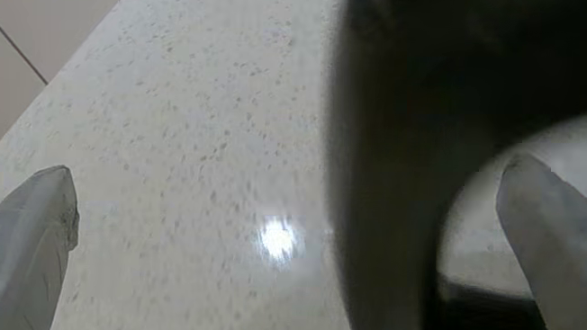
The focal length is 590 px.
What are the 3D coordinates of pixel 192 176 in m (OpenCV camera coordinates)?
(-0.058, 0.007, 0.331)

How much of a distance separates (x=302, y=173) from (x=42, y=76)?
55.54 inches

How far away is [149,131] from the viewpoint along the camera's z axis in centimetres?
35.8

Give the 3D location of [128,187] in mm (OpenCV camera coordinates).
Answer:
(-97, 13, 336)

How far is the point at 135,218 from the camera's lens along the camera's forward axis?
322mm

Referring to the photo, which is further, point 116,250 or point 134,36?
point 134,36

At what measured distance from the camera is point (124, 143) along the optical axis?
1.171 ft

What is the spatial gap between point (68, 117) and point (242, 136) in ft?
0.41

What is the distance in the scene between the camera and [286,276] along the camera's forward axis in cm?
28.4

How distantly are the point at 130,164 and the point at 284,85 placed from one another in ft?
0.34

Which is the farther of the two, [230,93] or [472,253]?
[230,93]

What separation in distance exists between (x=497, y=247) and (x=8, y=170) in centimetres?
29.1

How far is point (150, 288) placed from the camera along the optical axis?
0.29 meters

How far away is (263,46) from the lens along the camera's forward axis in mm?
379

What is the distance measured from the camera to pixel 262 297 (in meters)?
0.28

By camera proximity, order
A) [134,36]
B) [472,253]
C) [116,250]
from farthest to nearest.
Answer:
1. [134,36]
2. [116,250]
3. [472,253]

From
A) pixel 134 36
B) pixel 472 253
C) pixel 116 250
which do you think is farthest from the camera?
pixel 134 36

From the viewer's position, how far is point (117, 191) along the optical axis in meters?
0.34

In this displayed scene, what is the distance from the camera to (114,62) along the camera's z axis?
40.1 cm

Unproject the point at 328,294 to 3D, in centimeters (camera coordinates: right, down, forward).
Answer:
(1.6, 6.2, 27.5)

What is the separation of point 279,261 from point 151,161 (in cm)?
10.7

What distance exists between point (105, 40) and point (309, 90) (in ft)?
0.54

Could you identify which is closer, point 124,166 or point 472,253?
point 472,253
